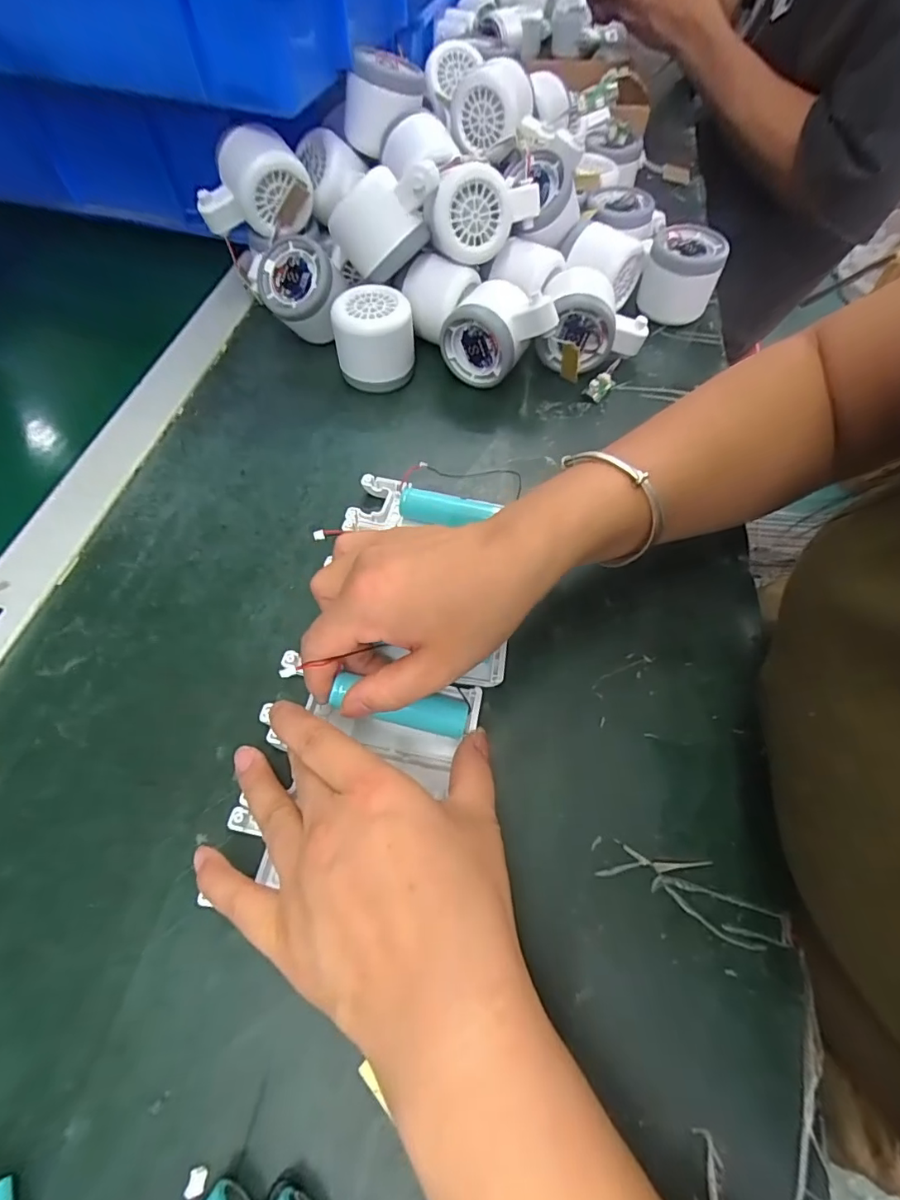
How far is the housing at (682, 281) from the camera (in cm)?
42.9
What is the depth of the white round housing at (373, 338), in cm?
38.0
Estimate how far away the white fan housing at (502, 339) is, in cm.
37.9
